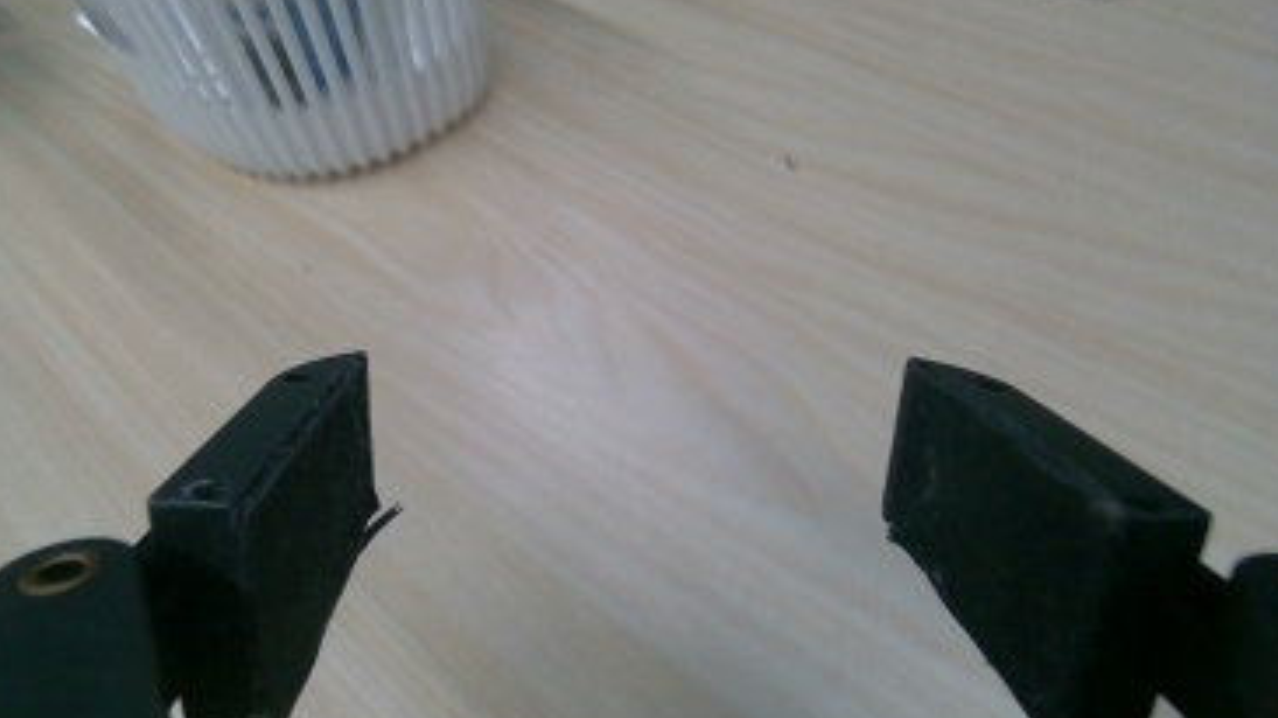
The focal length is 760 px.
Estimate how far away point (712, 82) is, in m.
0.282
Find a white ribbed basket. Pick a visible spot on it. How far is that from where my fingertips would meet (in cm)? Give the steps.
Where the fingertips would meet: pixel (615, 387), depth ≈ 11.2 cm
White ribbed basket: pixel (292, 33), depth ≈ 21.8 cm
Ahead = object depth − fingertip depth = 21.8 − 11.2 = 10.6 cm
Right of the fingertips ≈ -8.5 cm
Down from the fingertips ≈ -9.6 cm
Straight-line distance = √(ahead² + right² + down²) = √(10.6² + (-8.5)² + (-9.6)²) = 16.6 cm
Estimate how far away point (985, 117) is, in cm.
26.0
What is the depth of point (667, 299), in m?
0.224
